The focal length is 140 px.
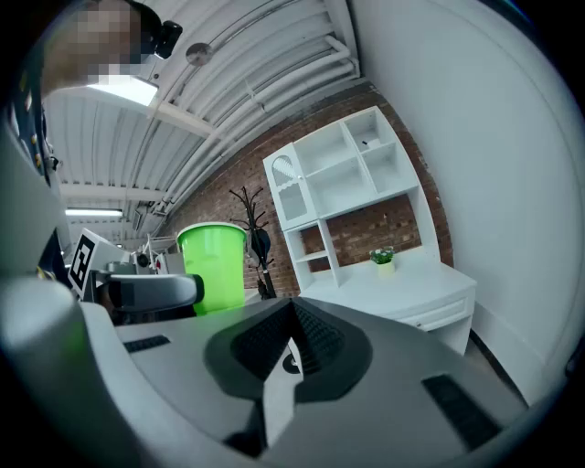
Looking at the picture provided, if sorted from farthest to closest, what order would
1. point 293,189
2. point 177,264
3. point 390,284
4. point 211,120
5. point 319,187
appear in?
point 177,264 > point 211,120 > point 319,187 > point 293,189 > point 390,284

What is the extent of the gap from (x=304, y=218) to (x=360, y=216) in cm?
51.0

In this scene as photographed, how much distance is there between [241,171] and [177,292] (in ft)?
6.239

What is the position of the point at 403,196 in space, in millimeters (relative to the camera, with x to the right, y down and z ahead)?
(919, -283, 949)

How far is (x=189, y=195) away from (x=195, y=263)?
9.925 feet

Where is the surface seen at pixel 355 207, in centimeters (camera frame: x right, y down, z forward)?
(41.5, -16.1, 86.7)

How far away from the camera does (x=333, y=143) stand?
109.0 centimetres

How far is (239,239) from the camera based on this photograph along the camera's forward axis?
0.450ft

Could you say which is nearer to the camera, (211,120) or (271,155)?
(271,155)

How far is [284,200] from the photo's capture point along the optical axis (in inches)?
41.76

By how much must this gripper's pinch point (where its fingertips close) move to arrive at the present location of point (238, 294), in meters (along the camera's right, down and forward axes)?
(-0.043, 0.005, 0.009)

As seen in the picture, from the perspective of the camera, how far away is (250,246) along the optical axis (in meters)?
1.087

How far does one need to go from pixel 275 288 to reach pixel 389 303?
1.218m

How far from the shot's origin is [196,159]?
5.008ft

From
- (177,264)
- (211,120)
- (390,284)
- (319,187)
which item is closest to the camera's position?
(390,284)

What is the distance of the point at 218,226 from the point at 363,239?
3.932 ft

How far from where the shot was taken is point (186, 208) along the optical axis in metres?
2.374

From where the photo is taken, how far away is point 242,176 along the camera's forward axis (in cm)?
167.9

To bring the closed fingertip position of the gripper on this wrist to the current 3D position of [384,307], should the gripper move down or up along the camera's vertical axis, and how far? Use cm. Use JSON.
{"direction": "down", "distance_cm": 31.1}

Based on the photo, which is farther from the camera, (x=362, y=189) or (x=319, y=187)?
(x=319, y=187)

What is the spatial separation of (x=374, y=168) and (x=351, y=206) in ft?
1.521

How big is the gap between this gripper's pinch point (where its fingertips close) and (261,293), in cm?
113.6

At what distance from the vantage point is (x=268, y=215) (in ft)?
5.004

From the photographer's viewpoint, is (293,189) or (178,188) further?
(178,188)

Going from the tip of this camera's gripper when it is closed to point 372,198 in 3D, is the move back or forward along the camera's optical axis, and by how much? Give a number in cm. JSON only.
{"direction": "forward", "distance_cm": 68.6}

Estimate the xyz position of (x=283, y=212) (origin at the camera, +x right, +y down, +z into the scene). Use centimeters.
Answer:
(-6.9, -14.5, 106.2)

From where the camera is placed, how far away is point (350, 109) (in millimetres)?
1085
